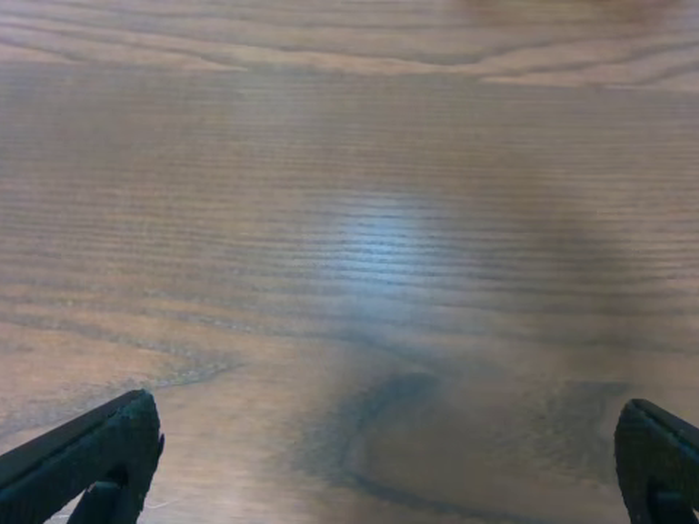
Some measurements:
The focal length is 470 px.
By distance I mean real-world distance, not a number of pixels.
> How far would I have to move to get from point <275, 462> to point <42, 134> in a straight line?
0.220 m
> From the viewpoint of this shot, is point <316, 50> under 0.71 m away? True or false?
true
> Tell me the distance from the viewpoint to point <275, 462>.
0.179 m
> What's the z-distance of point <77, 352> from the camera?
0.204 m
> Distance between point <108, 329> and point <77, 352> please
0.014 m
